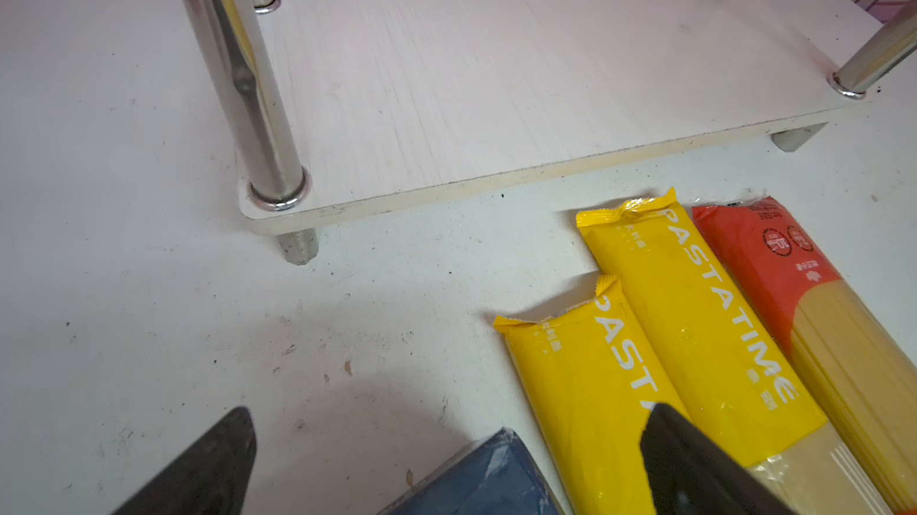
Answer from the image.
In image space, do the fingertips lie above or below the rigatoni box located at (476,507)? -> The fingertips appear above the rigatoni box located at (476,507) in the image.
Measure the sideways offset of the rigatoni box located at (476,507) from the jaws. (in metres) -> 0.011 m right or so.
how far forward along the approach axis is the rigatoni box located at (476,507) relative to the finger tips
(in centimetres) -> It's 1.7 cm.
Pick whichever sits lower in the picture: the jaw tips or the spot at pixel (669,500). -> The spot at pixel (669,500) is lower in the picture.
